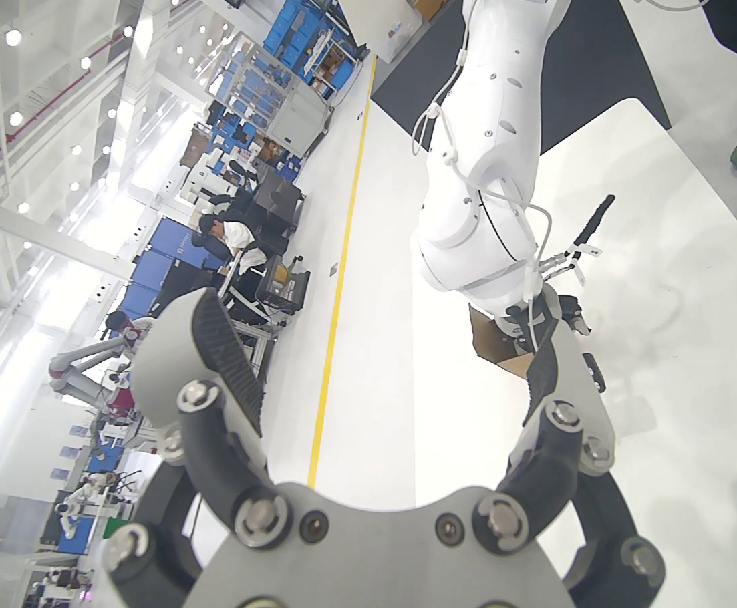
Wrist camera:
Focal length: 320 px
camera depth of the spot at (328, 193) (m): 4.11
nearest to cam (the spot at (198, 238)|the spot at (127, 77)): spot at (198, 238)
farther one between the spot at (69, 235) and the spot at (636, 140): spot at (69, 235)
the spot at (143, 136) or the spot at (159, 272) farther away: spot at (143, 136)
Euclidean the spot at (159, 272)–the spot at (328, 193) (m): 3.19
